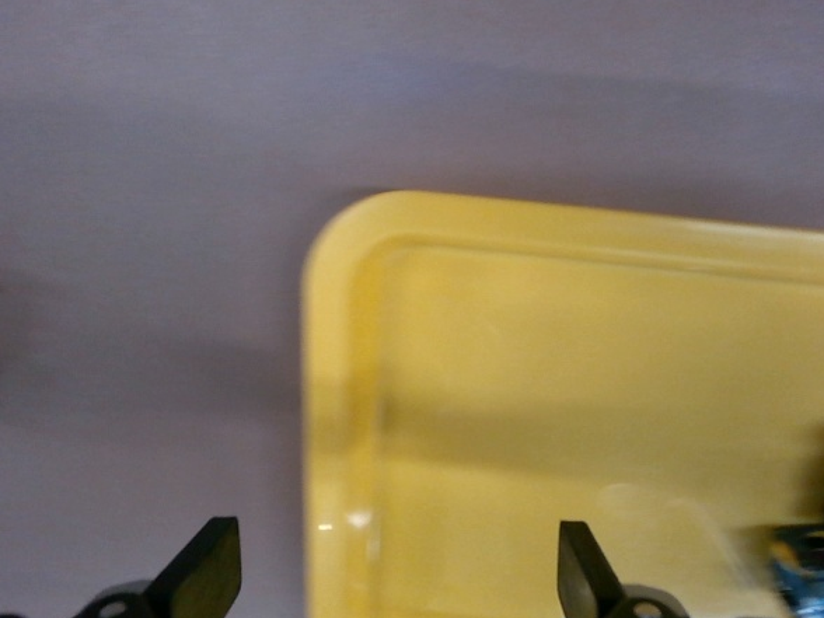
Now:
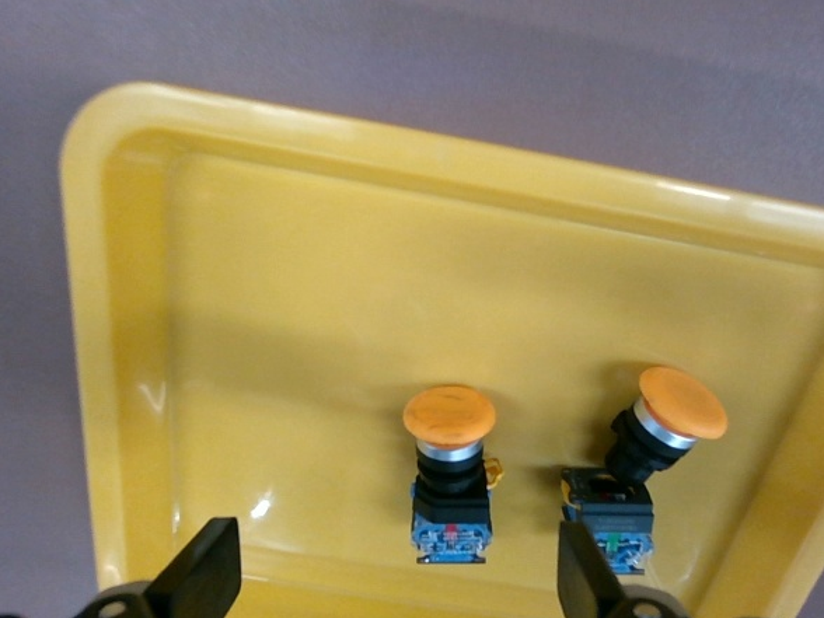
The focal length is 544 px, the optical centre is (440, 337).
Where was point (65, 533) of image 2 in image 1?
[260, 603]
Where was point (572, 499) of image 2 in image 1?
[804, 565]
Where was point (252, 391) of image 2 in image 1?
[458, 465]
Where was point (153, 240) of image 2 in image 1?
[373, 328]
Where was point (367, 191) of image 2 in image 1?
[592, 268]
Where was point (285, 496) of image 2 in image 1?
[483, 562]
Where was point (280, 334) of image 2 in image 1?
[491, 409]
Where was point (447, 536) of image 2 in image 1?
hidden
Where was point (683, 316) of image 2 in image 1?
out of view
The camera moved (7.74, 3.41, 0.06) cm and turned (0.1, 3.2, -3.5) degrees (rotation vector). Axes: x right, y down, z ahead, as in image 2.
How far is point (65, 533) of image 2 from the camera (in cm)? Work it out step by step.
Same point in image 1: (260, 603)
Lens distortion: small
With the camera's turn undone = (260, 603) rotated by (-0.1, -3.2, 3.5) degrees = (209, 597)
Disparity in x = 209 - 65 = 144 px
Pixels from centre = 209 - 440 = -231 px
Depth = (focal length · move right - pixels from centre · move ahead) / disparity = (544 · 7.74 - (-231) · 0.06) / 144 = (4210.56 - (-13.86)) / 144 = 4224.42 / 144 = 29.3 cm
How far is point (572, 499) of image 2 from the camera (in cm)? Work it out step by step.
Same point in image 1: (804, 565)
Lens distortion: small
With the camera's turn undone = (804, 565) rotated by (-0.1, -3.2, 3.5) degrees = (748, 579)
Disparity in x = 748 - 572 = 176 px
Pixels from centre = 748 - 440 = 308 px
Depth = (focal length · move right - pixels from centre · move ahead) / disparity = (544 · 7.74 - 308 · 0.06) / 176 = (4210.56 - 18.48) / 176 = 4192.08 / 176 = 23.8 cm
